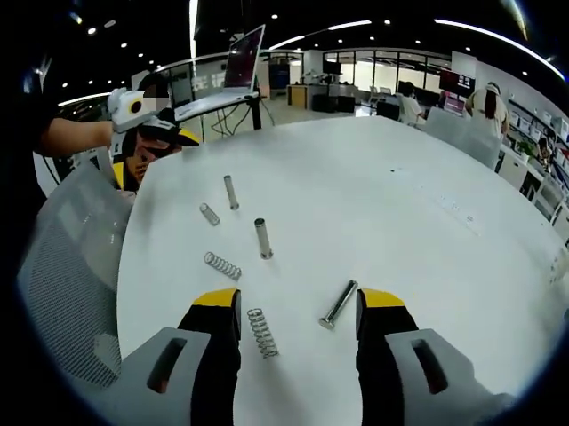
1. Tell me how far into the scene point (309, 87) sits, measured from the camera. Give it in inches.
169 in or so.
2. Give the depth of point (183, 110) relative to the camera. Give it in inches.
The depth is 19 in.
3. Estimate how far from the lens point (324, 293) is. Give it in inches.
Its depth is about 7 in.
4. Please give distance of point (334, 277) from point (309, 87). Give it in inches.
They're about 209 in apart.
